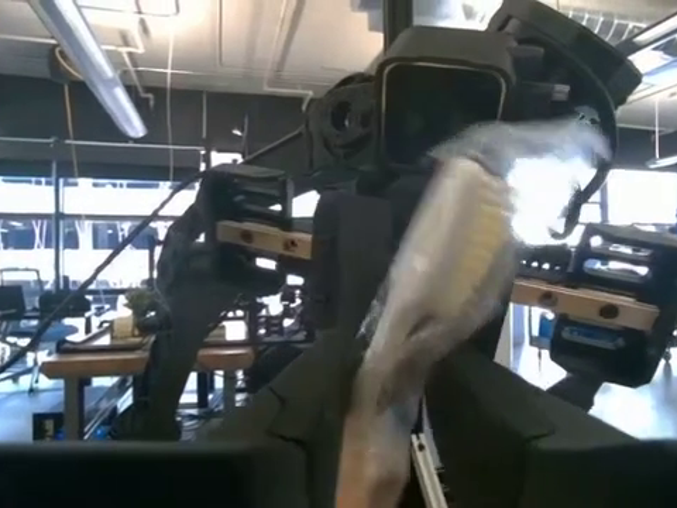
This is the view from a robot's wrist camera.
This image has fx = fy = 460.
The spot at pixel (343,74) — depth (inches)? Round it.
approximately 168 inches
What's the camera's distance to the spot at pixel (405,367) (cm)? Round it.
approximately 9 centimetres
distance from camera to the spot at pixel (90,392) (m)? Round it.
approximately 1.88 metres
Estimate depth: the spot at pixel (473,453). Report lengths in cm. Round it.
approximately 7 centimetres
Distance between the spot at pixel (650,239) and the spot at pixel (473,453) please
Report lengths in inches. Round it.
approximately 5 inches
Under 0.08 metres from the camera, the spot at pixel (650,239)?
no
